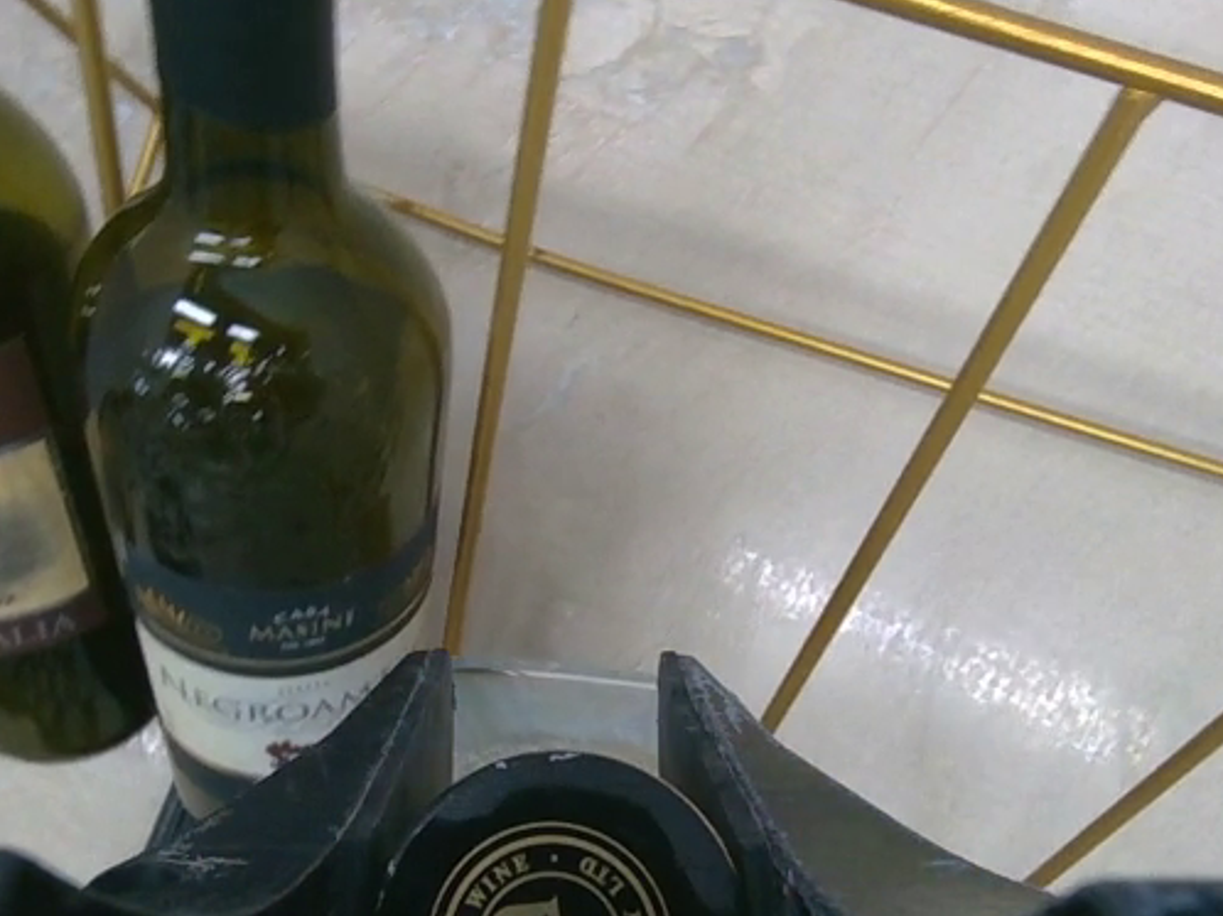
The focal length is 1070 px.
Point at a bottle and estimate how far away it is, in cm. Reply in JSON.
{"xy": [261, 305], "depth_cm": 18.3}
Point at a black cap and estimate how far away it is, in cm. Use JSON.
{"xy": [558, 914], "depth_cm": 9.9}
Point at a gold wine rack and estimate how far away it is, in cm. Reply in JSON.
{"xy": [1157, 79], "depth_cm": 14.4}
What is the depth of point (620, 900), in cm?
9.9
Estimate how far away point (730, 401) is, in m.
0.357
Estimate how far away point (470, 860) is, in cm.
9.9
